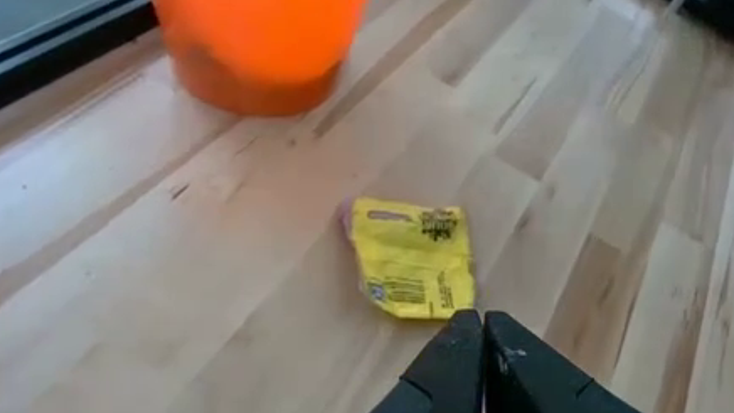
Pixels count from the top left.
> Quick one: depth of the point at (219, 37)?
about 310 millimeters
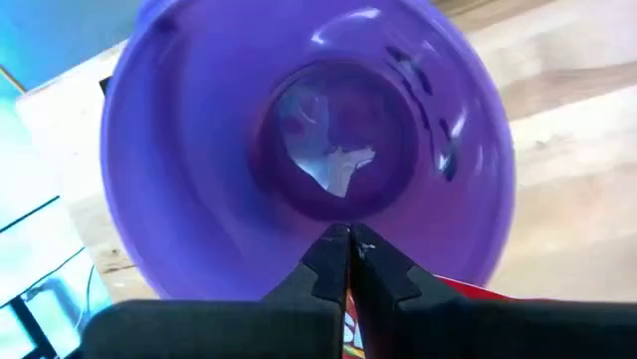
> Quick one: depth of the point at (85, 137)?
about 263 millimeters
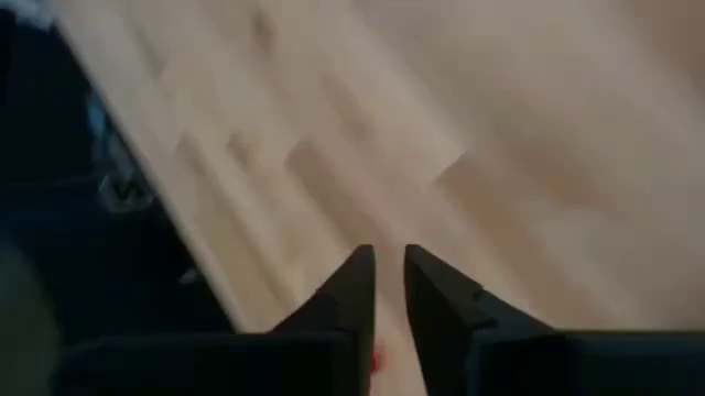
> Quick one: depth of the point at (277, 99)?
about 320 millimeters
